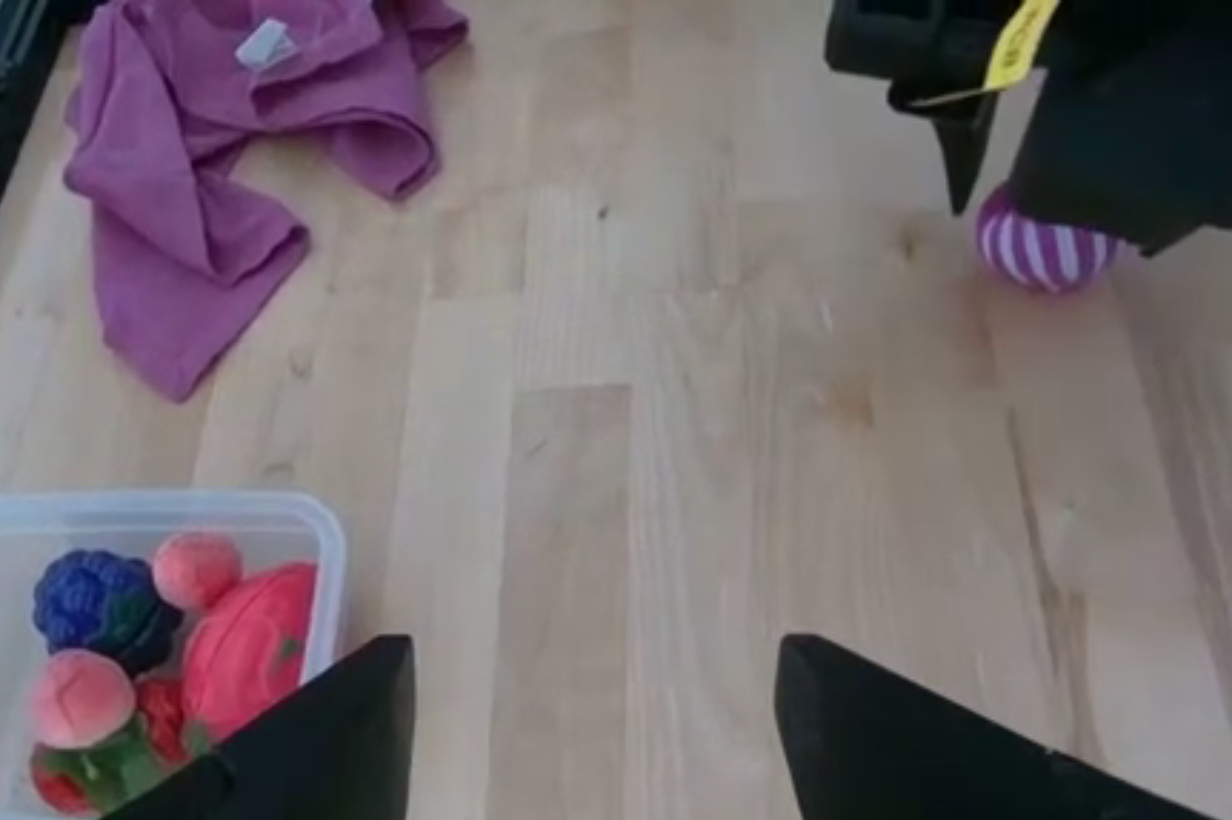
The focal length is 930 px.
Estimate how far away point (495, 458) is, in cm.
37.6
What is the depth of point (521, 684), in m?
0.334
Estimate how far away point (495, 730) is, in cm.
32.9
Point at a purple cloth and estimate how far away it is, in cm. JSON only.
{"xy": [198, 241], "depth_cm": 43.7}
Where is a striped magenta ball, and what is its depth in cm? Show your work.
Pixel: (1041, 255)
Opposite edges: (979, 218), (1097, 276)
Span in the image = √((1097 - 979)² + (276 - 218)²) = 131 px
True span ≈ 4.7 cm
Depth = focal length · true span / span in the image = 930 · 4.7 / 131 = 33.4 cm
